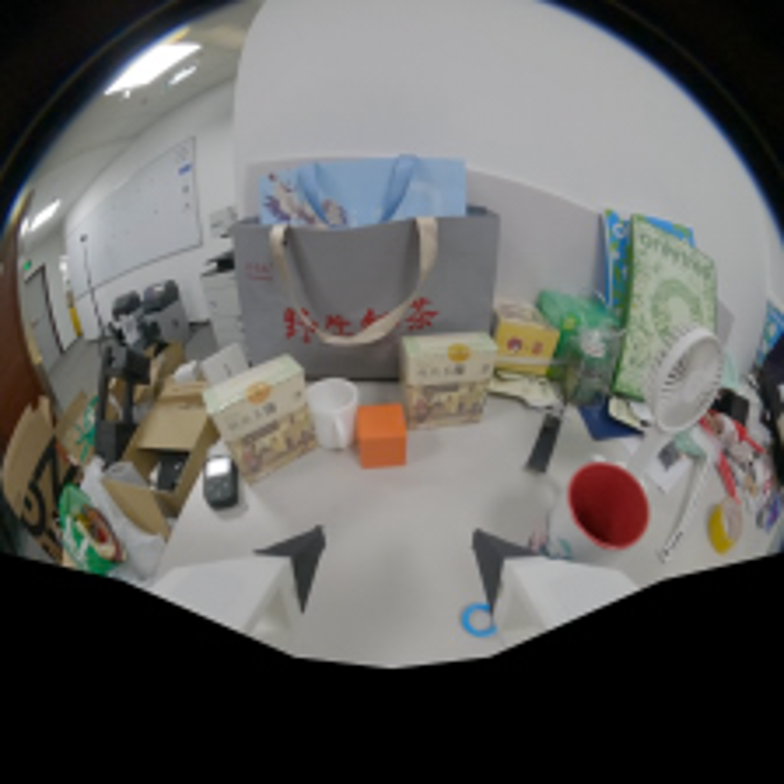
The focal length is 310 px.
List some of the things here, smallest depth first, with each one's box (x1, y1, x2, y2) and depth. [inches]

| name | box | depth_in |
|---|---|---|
| red and white cup | [546, 458, 651, 564] | 8.3 |
| cardboard box | [203, 354, 315, 483] | 10.9 |
| orange cube | [357, 402, 406, 469] | 11.9 |
| gray shopping bag | [231, 206, 500, 382] | 12.4 |
| cardboard box | [399, 332, 497, 430] | 12.6 |
| light blue gift bag | [259, 154, 466, 228] | 12.8 |
| white mug | [308, 378, 357, 448] | 14.5 |
| green patterned bag | [536, 290, 616, 382] | 14.6 |
| yellow box | [494, 301, 560, 374] | 15.2 |
| cardboard box | [102, 382, 217, 539] | 48.2 |

